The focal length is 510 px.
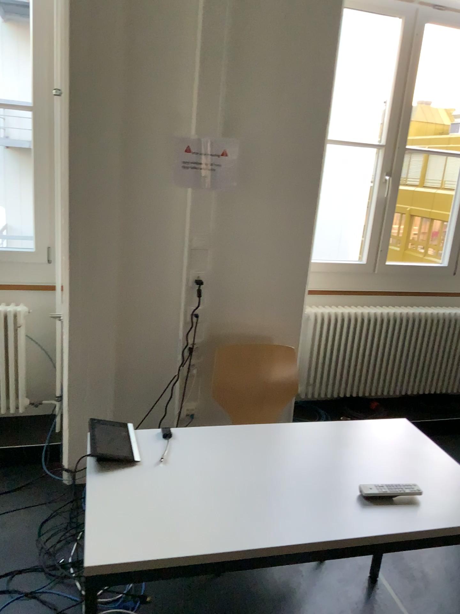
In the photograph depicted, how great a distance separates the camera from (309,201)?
252cm

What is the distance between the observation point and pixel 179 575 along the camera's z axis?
168 cm

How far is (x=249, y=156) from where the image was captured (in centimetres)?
241

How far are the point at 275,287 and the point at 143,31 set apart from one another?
130 centimetres

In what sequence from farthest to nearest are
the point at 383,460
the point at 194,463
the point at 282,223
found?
the point at 282,223 → the point at 383,460 → the point at 194,463

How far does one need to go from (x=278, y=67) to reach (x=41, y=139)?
1.25m

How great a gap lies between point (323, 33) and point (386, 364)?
2.06m

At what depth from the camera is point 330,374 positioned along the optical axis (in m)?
3.32

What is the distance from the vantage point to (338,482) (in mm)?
1520

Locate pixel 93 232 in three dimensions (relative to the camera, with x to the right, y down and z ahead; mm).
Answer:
(-607, -302, 2279)

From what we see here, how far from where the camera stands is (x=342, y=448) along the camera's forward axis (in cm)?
172

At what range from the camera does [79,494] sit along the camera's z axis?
252cm

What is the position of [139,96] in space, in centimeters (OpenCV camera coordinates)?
(-39, -88, 219)

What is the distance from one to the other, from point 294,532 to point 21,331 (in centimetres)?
197

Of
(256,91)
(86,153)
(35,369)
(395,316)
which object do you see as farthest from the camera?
(395,316)

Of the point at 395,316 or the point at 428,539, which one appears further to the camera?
the point at 395,316

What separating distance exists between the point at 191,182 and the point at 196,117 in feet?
0.92

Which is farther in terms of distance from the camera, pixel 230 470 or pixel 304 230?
pixel 304 230

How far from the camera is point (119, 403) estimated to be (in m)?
2.56

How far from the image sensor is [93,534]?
123cm

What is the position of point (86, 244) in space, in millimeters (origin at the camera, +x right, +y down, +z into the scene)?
(-642, -250, 2289)

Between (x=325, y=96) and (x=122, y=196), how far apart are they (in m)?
1.06

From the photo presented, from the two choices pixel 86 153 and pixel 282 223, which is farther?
pixel 282 223
